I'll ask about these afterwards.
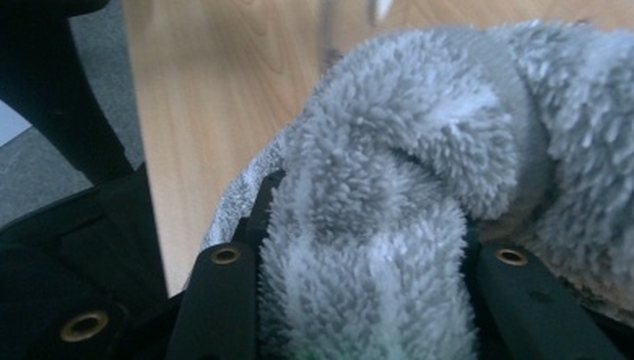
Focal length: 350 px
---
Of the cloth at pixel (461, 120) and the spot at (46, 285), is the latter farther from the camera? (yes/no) yes
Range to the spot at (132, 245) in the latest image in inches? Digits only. 11.2
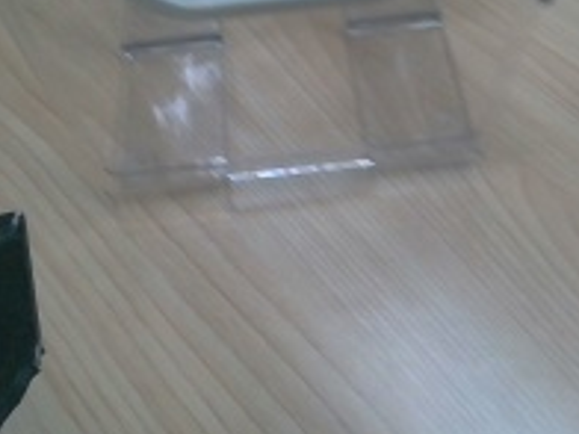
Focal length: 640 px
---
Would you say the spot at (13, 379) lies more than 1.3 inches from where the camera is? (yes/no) yes
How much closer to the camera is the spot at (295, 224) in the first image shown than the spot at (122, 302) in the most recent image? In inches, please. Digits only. 6.2
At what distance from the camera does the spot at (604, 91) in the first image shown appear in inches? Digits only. 2.7
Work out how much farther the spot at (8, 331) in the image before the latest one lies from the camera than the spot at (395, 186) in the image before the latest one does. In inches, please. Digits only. 6.3
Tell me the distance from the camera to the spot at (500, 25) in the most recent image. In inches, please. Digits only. 10.9
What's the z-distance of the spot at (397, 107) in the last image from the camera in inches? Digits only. 10.3
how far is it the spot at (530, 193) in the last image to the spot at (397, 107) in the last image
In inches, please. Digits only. 2.5
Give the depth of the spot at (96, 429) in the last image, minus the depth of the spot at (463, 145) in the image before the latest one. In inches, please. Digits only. 5.6
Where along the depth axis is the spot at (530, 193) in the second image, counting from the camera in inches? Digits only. 9.4
